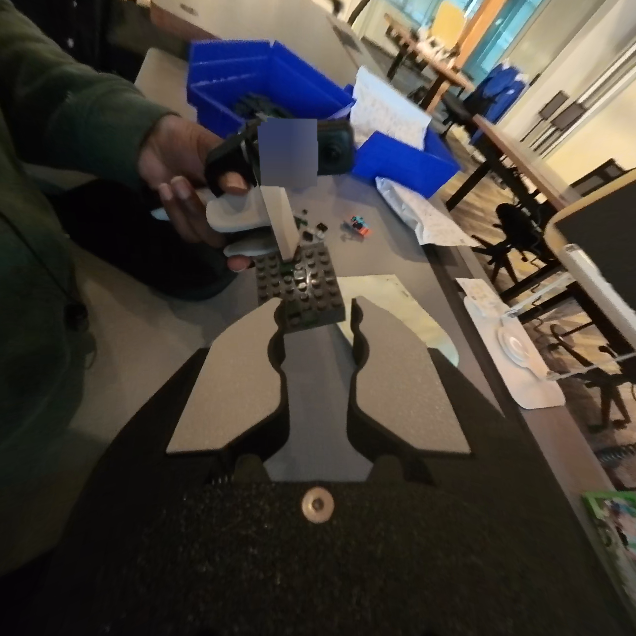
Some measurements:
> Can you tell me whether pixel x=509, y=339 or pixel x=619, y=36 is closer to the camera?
pixel x=509, y=339
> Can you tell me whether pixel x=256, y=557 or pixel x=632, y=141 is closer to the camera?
pixel x=256, y=557
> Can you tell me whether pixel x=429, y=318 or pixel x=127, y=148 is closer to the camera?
pixel x=127, y=148
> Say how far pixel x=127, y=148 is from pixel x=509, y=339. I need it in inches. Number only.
24.7
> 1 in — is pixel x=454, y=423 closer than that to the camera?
nope
